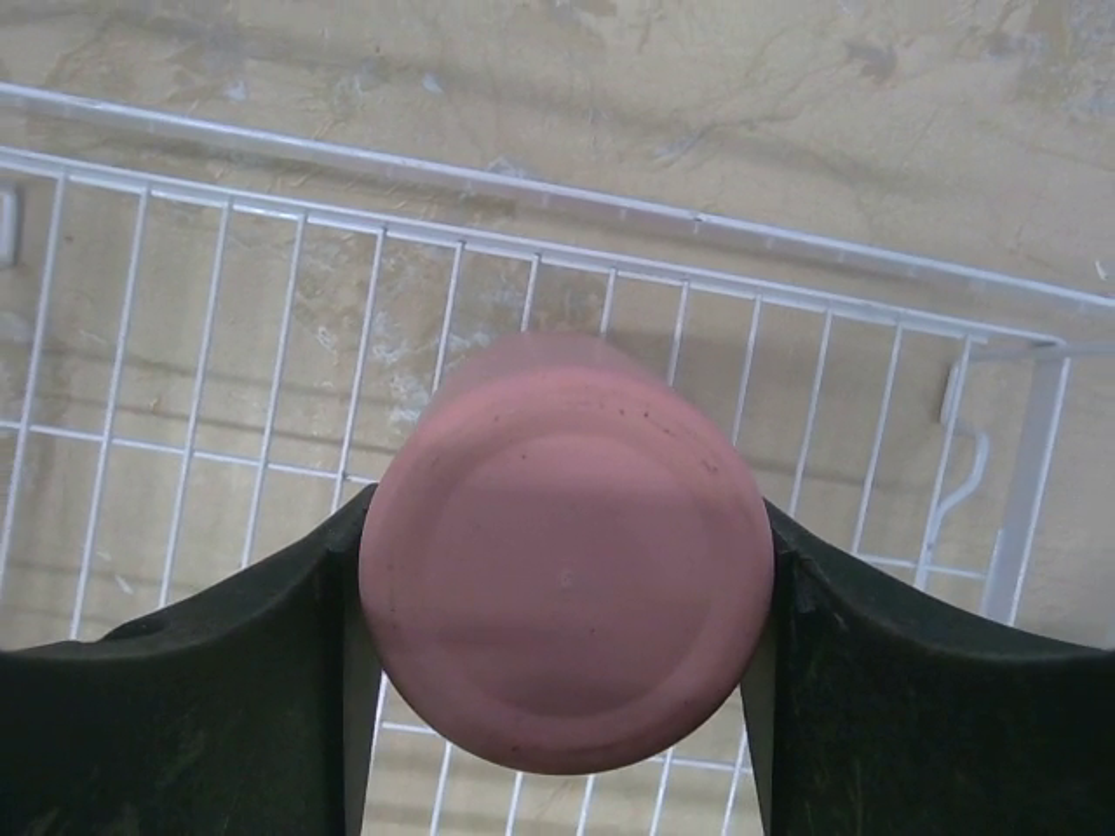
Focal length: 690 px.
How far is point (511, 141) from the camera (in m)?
0.28
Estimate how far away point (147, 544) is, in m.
0.27
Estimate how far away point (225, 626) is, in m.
0.08
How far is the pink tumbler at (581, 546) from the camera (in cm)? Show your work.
Real size ≈ 6.4 cm
Edge pixels: (452, 741), (680, 399)
Size in the image = √((680 - 452)² + (741 - 399)²) = 411 px
Depth = focal length × real size / size in the image = 690 × 6.4 / 411 = 10.7 cm
